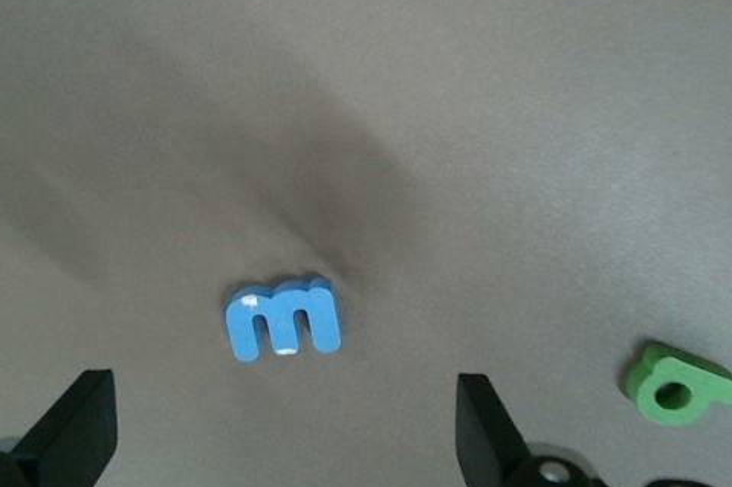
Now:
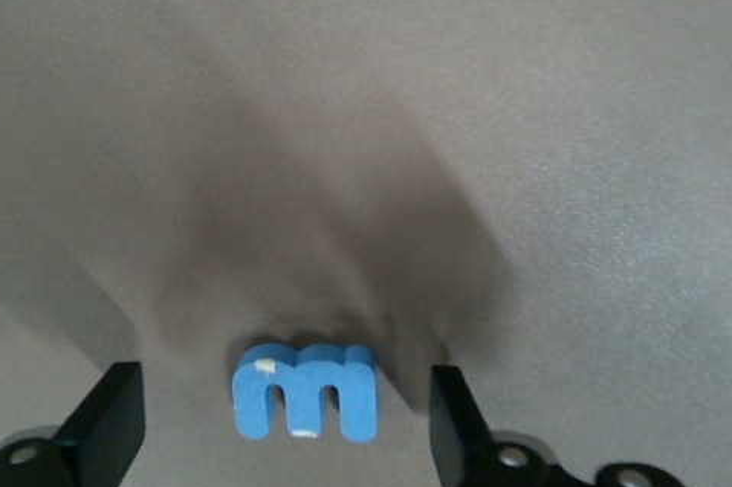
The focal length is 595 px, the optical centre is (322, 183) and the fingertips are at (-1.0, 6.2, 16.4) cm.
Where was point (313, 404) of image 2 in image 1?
[289, 327]
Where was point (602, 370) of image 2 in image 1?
[506, 272]
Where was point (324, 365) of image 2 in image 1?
[294, 293]
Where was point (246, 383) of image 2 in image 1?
[236, 316]
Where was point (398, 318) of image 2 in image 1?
[344, 252]
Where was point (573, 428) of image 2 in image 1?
[492, 321]
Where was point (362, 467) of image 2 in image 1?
[336, 376]
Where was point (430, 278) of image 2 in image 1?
[364, 216]
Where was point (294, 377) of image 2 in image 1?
[272, 307]
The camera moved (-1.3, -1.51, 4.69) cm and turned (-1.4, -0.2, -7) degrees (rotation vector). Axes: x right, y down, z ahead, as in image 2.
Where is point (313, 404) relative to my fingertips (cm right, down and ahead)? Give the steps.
Same point in image 1: (289, 327)
Lens distortion: small
Without the rotation = (289, 327) rotated by (1.4, 0.2, 7) degrees = (275, 307)
Disparity in y = 307 - 404 = -97 px
Pixels from centre = 307 - 183 = 124 px
Depth = (focal length * move down - pixels from centre * move ahead) / disparity = (595 * (-1.51) - 124 * 4.69) / (-97) = (-898.45 - 581.56) / (-97) = -1480.01 / (-97) = 15.3 cm
Right of the camera = (x - centre x) * depth / focal length = (313 - 322) * 15.3 / 595 = -0.2 cm
Down from the camera = (y - centre y) * depth / focal length = (404 - 183) * 15.3 / 595 = 5.7 cm
From the fingertips = (right, down, depth) - fingertips = (-0.2, 5.7, 15.3) - (-1.0, 6.2, 16.4) = (0.8, -0.5, -1.1) cm
Is that point where the fingertips would close? yes
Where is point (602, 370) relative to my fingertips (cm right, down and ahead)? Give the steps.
Same point in image 1: (506, 272)
Lens distortion: small
Without the rotation = (506, 272) rotated by (1.4, 0.2, 7) degrees = (496, 279)
Disparity in x = 496 - 602 = -106 px
Pixels from centre = 496 - 322 = 174 px
Depth = (focal length * move right - pixels from centre * move ahead) / disparity = (595 * (-1.3) - 174 * 4.69) / (-106) = (-773.5 - 816.06) / (-106) = -1589.56 / (-106) = 15.0 cm
Right of the camera = (x - centre x) * depth / focal length = (602 - 322) * 15.0 / 595 = 7.1 cm
Down from the camera = (y - centre y) * depth / focal length = (370 - 183) * 15.0 / 595 = 4.7 cm
From the fingertips = (right, down, depth) - fingertips = (7.1, 4.7, 15.0) - (-1.0, 6.2, 16.4) = (8.1, -1.5, -1.4) cm
Is that point where the fingertips would close? no
